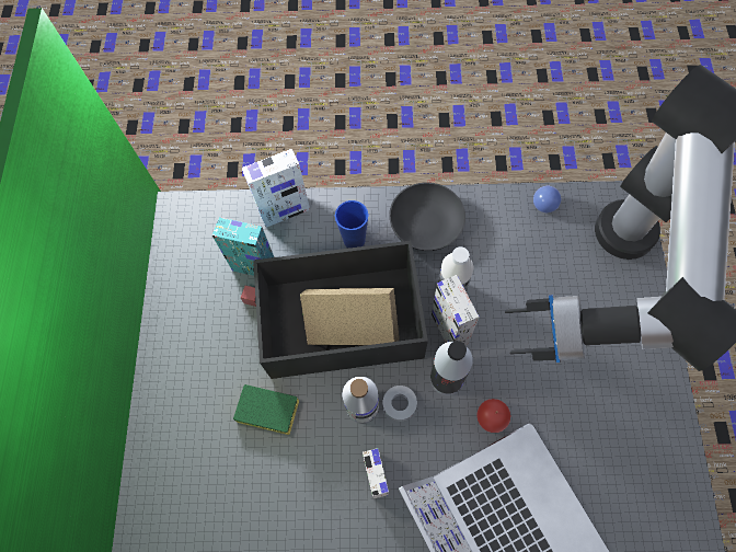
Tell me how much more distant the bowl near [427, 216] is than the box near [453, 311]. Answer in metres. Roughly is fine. 0.3 metres
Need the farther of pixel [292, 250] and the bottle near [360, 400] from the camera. pixel [292, 250]
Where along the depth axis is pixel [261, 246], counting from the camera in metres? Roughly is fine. 1.2 metres
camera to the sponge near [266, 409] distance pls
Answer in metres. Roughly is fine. 1.2 metres
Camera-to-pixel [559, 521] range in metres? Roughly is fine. 1.1 metres
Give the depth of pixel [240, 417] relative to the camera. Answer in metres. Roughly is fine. 1.2 metres
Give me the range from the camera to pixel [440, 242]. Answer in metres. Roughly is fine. 1.3 metres
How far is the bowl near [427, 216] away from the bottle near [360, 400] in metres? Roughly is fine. 0.5 metres
